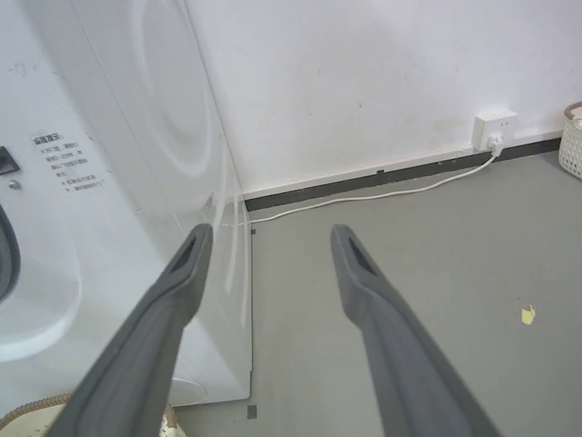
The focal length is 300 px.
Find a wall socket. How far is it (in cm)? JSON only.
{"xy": [496, 123], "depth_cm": 73.6}
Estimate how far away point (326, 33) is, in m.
0.634
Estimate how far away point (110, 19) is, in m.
0.252
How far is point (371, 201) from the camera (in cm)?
81.5
